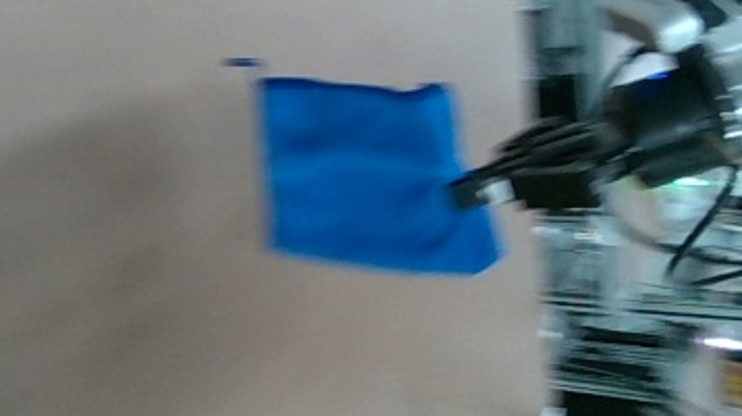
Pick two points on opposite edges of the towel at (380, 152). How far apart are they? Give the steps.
True size ≈ 12.1 cm
Endpoints: (374, 266), (384, 87)
Size in the image = √((384 - 374)² + (266 - 87)²) = 179 px
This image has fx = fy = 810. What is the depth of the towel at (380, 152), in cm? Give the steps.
Depth = focal length × true size / size in the image = 810 × 12.1 / 179 = 54.8 cm
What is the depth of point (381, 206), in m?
0.542
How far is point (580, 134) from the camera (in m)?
0.525
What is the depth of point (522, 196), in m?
0.526
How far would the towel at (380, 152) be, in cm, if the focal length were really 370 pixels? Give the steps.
Depth = focal length × true size / size in the image = 370 × 12.1 / 179 = 25.0 cm
